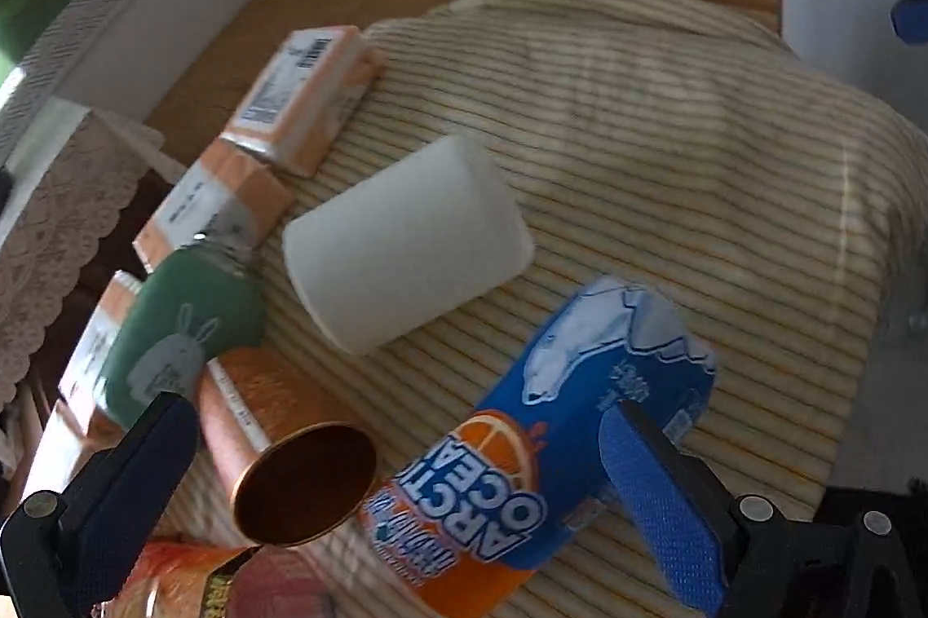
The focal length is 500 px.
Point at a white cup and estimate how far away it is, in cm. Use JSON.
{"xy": [425, 235], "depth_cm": 20.3}
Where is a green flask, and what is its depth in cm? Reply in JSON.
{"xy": [198, 308], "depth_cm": 25.5}
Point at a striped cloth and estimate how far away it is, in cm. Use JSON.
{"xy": [665, 146], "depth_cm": 23.5}
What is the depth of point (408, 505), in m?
0.150
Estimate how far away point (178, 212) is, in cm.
34.7
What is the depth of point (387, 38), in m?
0.400
